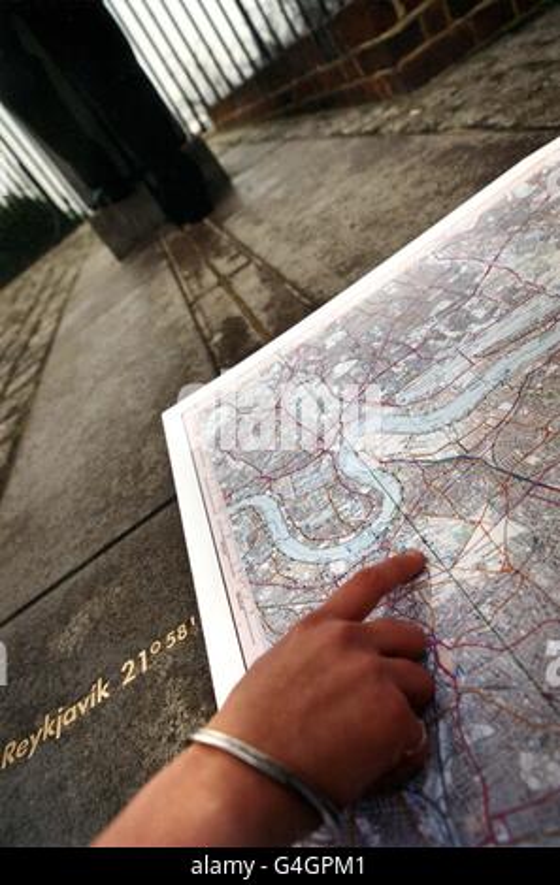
I want to know how far the silver bracelet near column 272, row 772 is from the camera. Answer in inches.
Approx. 10.7 inches
which of the spot at column 523, row 678 and the spot at column 376, row 505 does the camera see from farther away
The spot at column 376, row 505
How far is the spot at column 468, row 584 from where the picture was taken, in inches?
Approx. 13.3 inches
